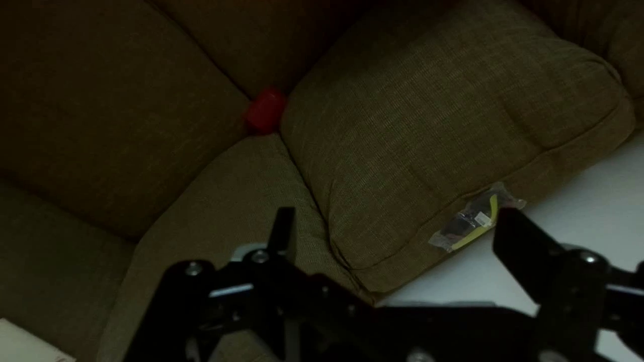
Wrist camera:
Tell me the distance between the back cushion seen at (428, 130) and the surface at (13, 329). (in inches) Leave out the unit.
33.9
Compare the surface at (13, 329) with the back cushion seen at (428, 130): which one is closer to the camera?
back cushion seen at (428, 130)
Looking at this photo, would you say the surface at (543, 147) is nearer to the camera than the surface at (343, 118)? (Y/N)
Y
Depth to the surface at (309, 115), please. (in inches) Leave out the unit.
29.5
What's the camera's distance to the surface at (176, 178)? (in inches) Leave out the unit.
36.3
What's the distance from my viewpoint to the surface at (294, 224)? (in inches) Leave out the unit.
5.8
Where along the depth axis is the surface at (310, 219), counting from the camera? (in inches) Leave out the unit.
28.7
